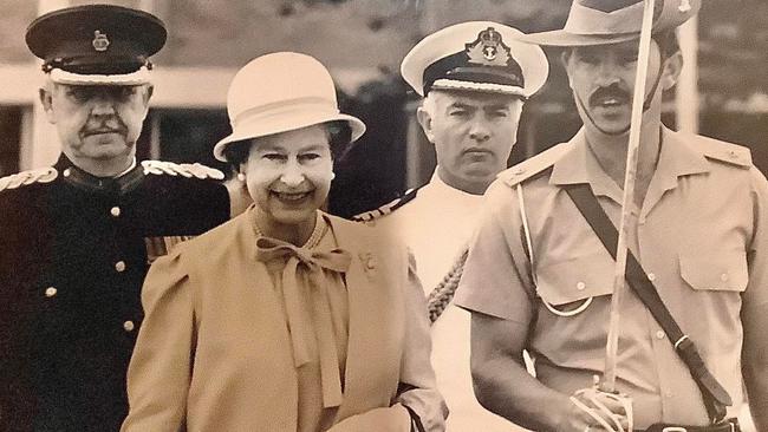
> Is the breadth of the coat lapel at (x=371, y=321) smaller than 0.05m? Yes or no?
No
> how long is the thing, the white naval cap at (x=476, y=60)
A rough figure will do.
Roughly 0.3m
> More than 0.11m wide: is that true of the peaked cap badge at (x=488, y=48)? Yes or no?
No
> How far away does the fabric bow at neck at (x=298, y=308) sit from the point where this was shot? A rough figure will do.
Roughly 2.9m
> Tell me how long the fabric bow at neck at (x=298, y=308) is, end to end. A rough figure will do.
Roughly 0.3m
